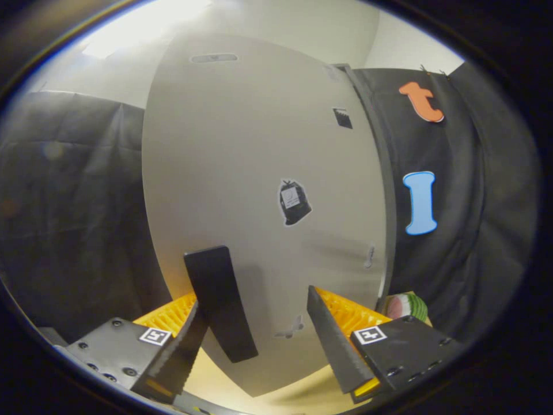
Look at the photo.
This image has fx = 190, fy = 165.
what is distance of point (x=332, y=340) to the camera 7.5 centimetres.
what is distance of point (x=424, y=266) to the camera 63.3 centimetres.
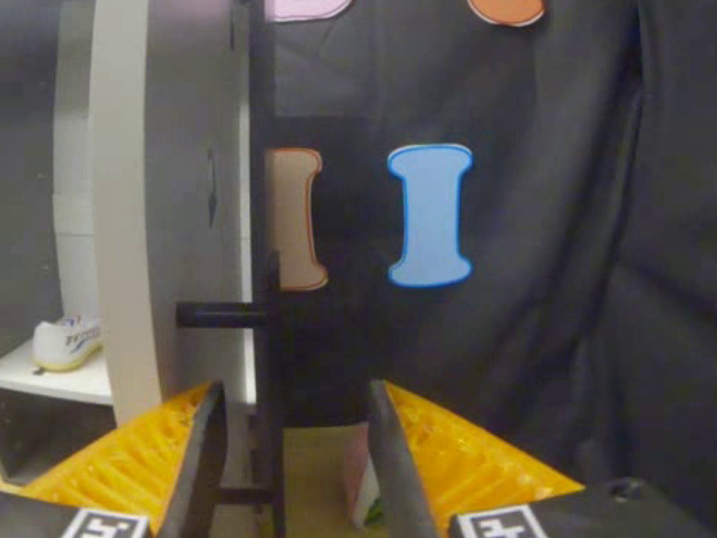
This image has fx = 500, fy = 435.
what is distance of point (x=515, y=364) to the camera 101.1 centimetres.
what is distance of point (x=447, y=181) to the camera 87.9 centimetres.
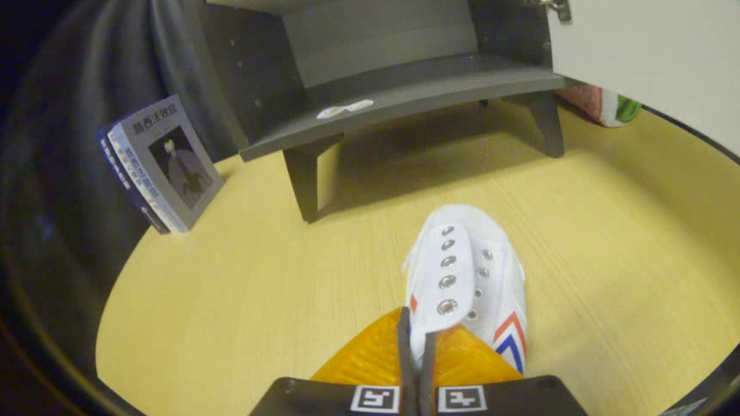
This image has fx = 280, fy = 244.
what is distance of point (x=518, y=111) to the camera 42.3 centimetres.
what is distance of point (x=553, y=389) to the camera 5.3 centimetres.
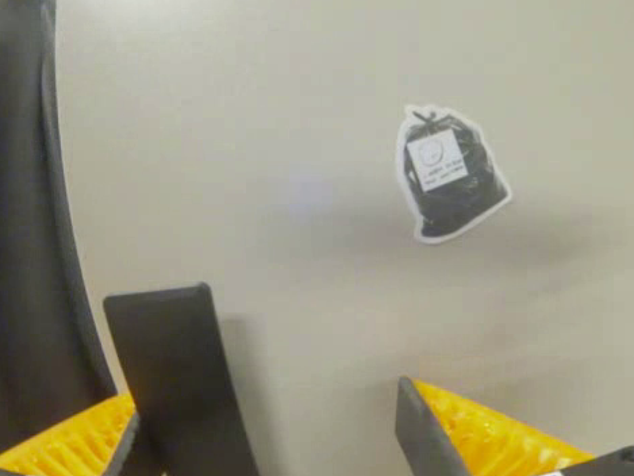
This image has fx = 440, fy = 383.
what is distance of point (x=4, y=237) to the camera 65.2 centimetres.
what is distance of point (x=72, y=379) to the camera 72.3 centimetres.
